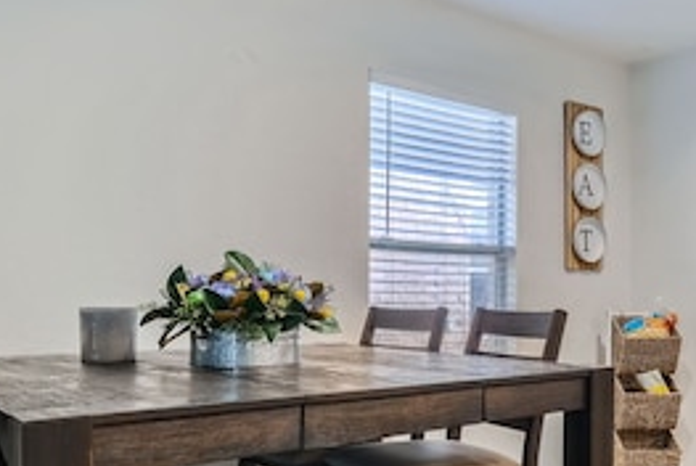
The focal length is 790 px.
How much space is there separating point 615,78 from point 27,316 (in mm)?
3025

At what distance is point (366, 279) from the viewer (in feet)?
10.2

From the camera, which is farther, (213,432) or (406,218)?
(406,218)

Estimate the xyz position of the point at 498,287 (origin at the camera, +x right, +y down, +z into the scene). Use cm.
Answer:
(71, 25, 355)

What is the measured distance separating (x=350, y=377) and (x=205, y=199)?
1.16 m

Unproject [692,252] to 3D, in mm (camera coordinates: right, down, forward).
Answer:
(1724, 97, 3707)

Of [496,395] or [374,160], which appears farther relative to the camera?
[374,160]

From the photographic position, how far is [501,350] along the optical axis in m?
3.40

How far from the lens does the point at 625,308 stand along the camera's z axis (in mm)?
3969

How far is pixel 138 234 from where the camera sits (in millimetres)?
2635

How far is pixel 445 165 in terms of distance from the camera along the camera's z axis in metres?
3.41

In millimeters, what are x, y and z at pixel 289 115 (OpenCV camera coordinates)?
(-189, -417, 2954)

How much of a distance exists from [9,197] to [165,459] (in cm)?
134

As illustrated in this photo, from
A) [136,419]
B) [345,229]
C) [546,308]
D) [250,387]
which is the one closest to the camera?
[136,419]

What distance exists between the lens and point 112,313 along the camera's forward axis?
215cm

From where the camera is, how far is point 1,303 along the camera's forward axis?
2407 millimetres

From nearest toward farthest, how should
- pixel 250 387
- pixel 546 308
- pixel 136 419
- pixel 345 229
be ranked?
pixel 136 419
pixel 250 387
pixel 345 229
pixel 546 308

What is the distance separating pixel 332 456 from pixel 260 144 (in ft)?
3.88

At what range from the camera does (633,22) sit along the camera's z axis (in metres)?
3.48

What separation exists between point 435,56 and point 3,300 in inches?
74.5

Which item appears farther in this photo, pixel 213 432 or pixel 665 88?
pixel 665 88

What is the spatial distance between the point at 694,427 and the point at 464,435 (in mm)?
1233

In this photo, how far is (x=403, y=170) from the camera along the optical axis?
129 inches
